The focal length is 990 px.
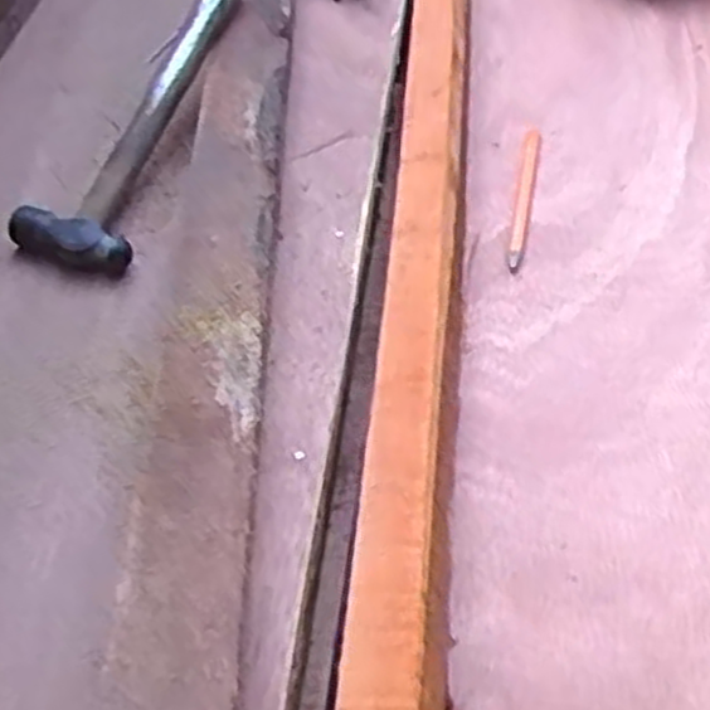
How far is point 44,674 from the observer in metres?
0.47

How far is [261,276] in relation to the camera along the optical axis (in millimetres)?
590

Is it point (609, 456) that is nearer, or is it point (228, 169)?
point (609, 456)

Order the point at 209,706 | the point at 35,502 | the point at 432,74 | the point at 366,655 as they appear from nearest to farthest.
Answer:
1. the point at 209,706
2. the point at 366,655
3. the point at 35,502
4. the point at 432,74

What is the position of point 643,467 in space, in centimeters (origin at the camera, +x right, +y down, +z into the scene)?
(16.0, 6.2, 54.7)

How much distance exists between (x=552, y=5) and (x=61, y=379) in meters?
0.56

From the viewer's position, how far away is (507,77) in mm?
843

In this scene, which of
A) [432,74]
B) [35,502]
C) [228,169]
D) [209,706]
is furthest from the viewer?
[432,74]

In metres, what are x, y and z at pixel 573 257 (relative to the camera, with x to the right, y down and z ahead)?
(0.148, -0.066, 0.667)

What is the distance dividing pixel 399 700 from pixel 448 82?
1.633ft

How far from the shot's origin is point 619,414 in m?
0.57

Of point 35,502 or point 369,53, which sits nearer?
point 35,502

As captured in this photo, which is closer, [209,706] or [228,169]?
[209,706]

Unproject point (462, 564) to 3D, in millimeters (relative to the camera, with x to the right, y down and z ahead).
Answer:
(59, 114, 544)

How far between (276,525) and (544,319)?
0.23 metres

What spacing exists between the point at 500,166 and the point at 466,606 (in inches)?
14.25

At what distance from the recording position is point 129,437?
555 mm

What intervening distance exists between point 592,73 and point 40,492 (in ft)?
1.78

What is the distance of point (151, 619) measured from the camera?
1.479ft

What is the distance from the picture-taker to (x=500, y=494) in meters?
0.57

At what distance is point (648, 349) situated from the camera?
1.965 ft

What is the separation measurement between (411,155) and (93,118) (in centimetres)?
23.6

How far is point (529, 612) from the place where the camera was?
51.2 centimetres
